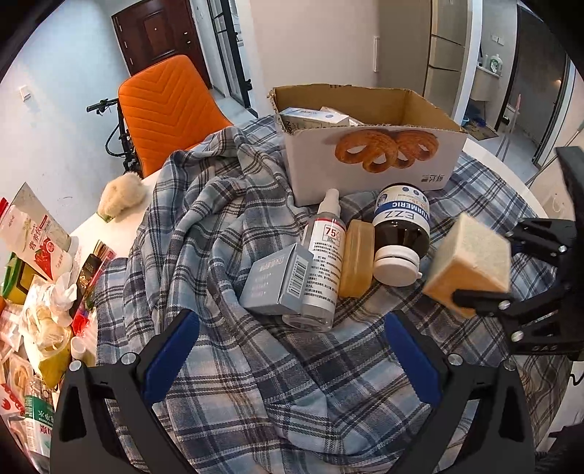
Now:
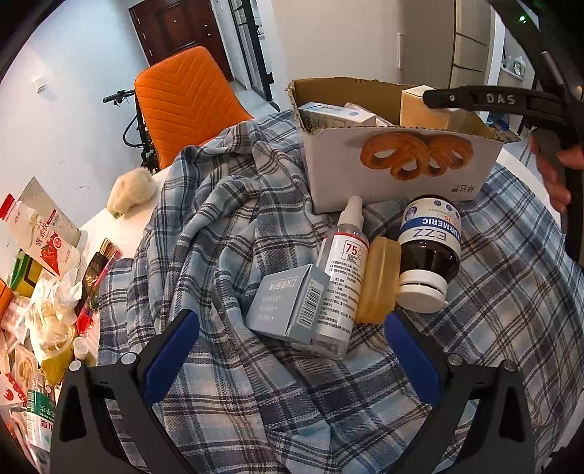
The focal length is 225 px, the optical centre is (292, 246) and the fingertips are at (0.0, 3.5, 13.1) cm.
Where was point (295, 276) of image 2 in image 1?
[282, 255]
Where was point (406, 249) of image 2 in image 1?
[380, 230]
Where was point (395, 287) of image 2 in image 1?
[371, 262]
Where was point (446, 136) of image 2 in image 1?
[411, 132]
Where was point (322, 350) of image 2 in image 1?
[311, 322]
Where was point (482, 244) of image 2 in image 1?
[452, 226]
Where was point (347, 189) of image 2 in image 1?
[325, 183]
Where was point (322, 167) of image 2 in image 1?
[301, 164]
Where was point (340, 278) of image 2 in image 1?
[322, 256]
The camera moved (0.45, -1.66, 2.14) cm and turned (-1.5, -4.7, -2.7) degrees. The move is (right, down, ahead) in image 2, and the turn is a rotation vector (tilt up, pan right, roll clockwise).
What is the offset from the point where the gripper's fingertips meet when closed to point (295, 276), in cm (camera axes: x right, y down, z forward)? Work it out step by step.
In image 1: (282, 255)
Lens distortion: small
Without the rotation = (282, 255) rotated by (1.5, 4.7, 2.7) degrees = (300, 249)
Parallax in y = 249 - 276 = -27 px
Pixels from centre = 249 - 246 = 3 px
Depth = (focal length · move down - pixels from centre · move ahead) / parallax = (225 · (-1.66) - 3 · 2.14) / (-27) = (-373.5 - 6.42) / (-27) = -379.92 / (-27) = 14.1 cm
Right of the camera = (x - centre x) · depth / focal length = (295 - 292) · 14.1 / 225 = 0.2 cm
Down from the camera = (y - centre y) · depth / focal length = (276 - 246) · 14.1 / 225 = 1.9 cm
Offset = (right, down, depth) - fingertips = (0.2, 1.9, 14.1) - (0.0, 3.5, 13.1) = (0.2, -1.6, 1.0) cm
Would the fingertips close on that exact spot? maybe
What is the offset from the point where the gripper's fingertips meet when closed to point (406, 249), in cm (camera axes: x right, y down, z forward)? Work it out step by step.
In image 1: (380, 230)
Lens distortion: too large to triangulate
Depth ≈ 14.6 cm
Right of the camera ≈ 8.2 cm
Down from the camera ≈ 0.3 cm
Offset = (right, down, depth) - fingertips = (8.2, 0.3, 14.6) - (0.0, 3.5, 13.1) = (8.2, -3.2, 1.5) cm
Would the fingertips close on that exact spot? no
